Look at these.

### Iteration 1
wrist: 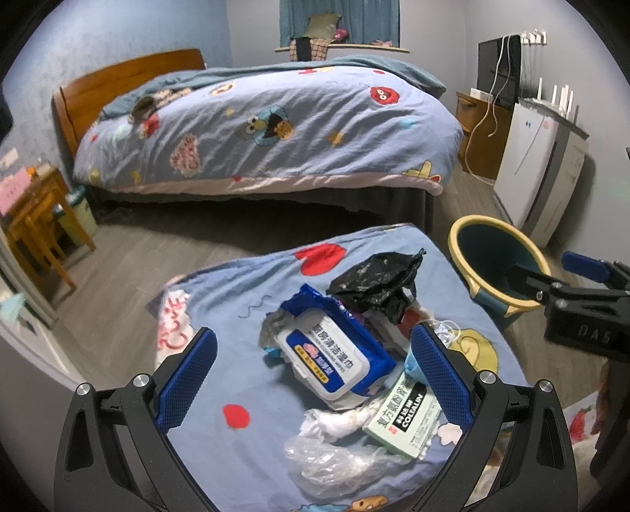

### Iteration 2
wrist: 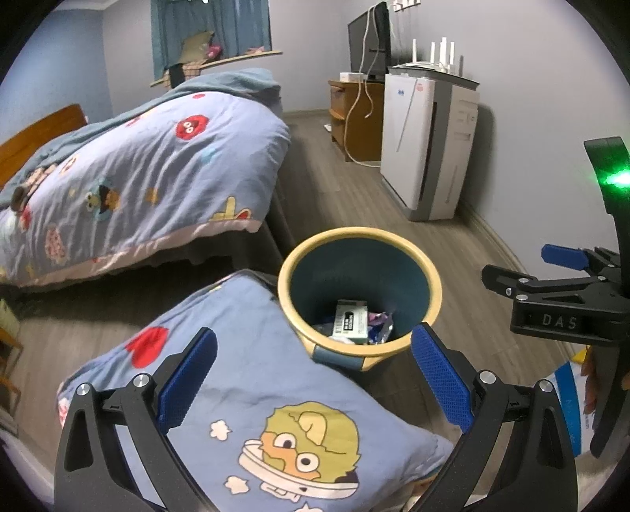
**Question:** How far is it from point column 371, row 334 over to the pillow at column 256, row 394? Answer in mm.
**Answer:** Straight line: 301 millimeters.

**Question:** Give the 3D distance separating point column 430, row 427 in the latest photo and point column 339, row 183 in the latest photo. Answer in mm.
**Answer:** Looks like 1103 millimeters.

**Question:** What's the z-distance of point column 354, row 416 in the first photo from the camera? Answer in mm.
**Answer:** I'd say 220 millimeters.

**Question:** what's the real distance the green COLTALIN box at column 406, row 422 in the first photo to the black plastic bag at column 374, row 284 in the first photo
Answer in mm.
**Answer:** Best guess: 167 millimeters.

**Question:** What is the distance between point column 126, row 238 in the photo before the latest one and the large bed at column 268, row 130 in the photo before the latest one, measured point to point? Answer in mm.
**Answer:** It comes to 887 millimeters.

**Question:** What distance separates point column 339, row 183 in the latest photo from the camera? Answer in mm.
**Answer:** Close to 1186 millimeters.

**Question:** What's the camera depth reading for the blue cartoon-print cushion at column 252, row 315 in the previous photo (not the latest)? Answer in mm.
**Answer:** Roughly 357 millimeters from the viewpoint.

